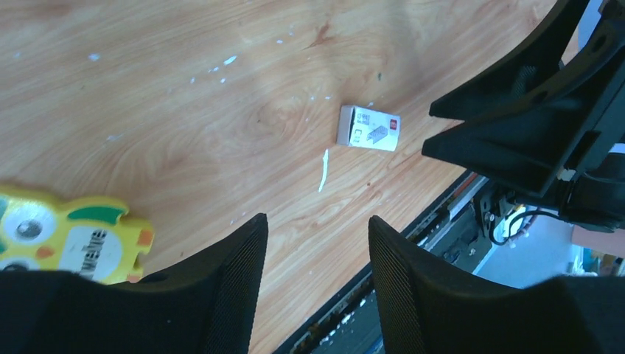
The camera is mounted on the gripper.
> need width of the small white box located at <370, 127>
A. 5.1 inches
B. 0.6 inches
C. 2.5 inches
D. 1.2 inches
D
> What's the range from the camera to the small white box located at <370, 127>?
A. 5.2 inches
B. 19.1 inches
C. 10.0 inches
C
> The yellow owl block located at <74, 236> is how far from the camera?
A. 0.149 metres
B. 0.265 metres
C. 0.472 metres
A
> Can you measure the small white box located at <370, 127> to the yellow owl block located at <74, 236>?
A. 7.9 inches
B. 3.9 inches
A
